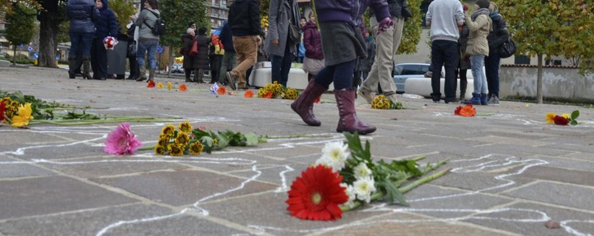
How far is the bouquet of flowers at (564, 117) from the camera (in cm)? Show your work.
Edges: (545, 117), (578, 116)
Actual span ≈ 32.3 cm
Apparent span = √((578 − 545)² + (117 − 116)²) = 33 px
Focal length ≈ 740 px
Distance from the camera = focal length × actual span ÷ apparent span = 740 × 32.3 ÷ 33 = 724.3 cm
